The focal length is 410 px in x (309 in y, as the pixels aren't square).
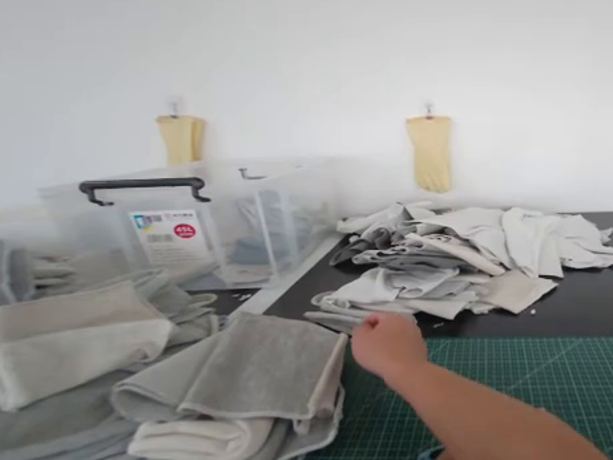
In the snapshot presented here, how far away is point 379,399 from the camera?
19.14 inches

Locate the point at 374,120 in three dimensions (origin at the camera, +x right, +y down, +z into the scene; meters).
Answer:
(0.188, -0.428, 1.215)

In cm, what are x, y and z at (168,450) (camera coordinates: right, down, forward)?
(-10.6, 25.8, 46.2)

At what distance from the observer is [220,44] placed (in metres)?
1.285

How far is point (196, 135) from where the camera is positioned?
1.503 meters

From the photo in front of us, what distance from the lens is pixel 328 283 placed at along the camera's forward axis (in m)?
0.982

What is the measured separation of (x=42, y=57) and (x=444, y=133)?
1.256 meters

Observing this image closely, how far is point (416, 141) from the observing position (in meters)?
1.221

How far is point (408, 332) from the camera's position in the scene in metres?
0.448

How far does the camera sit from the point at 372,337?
0.457 m

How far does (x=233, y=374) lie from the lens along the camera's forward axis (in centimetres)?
51.2

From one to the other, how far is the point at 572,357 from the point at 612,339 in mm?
84

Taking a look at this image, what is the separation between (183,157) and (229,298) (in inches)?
32.56

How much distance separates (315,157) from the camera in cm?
130.1

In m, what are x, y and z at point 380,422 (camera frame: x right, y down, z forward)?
(0.078, 0.268, 0.452)

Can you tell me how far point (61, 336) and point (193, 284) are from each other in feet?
1.454

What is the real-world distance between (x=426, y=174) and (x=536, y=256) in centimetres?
61.6

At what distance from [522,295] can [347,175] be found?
31.37 inches
